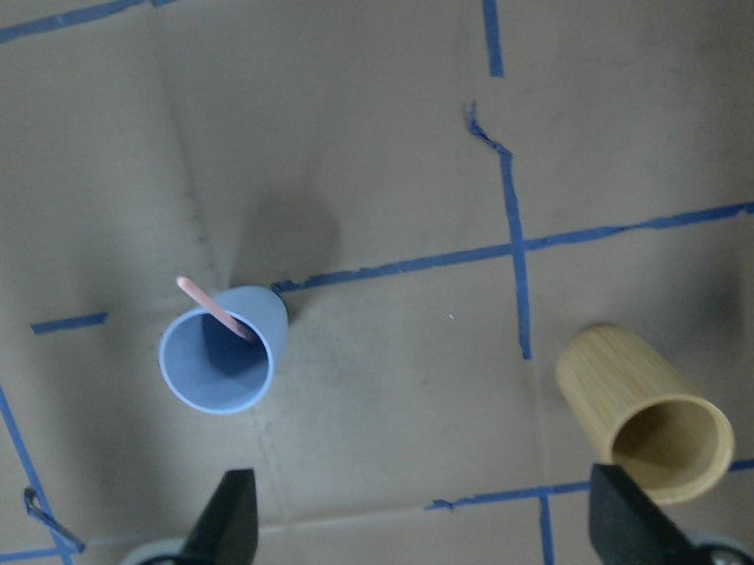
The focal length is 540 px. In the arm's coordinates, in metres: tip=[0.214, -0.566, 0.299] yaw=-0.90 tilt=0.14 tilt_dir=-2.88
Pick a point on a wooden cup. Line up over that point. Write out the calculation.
Wooden cup: pixel (648, 423)
Going straight down, the gripper lands at: (414, 273)
Gap right in the picture ~ 0.185 m
Gap up in the picture ~ -0.114 m
Picture right, in the arm's axes = (cos(yaw), sin(yaw)) = (cos(-0.90), sin(-0.90)) = (0.622, -0.783)
Picture up, in the arm's axes = (-sin(yaw), cos(yaw)) = (0.783, 0.622)
Move = gap right * picture right + gap up * picture up = 0.185 * (0.622, -0.783) + (-0.114) * (0.783, 0.622) = (0.026, -0.216) m
Target = tip + move = (0.214, -0.566) + (0.026, -0.216) = (0.240, -0.782) m
Length of the move = sqrt(0.026**2 + (-0.216)**2) = 0.218 m
Lined up already (within 0.02 m)? 0.218 >= 0.02, so no
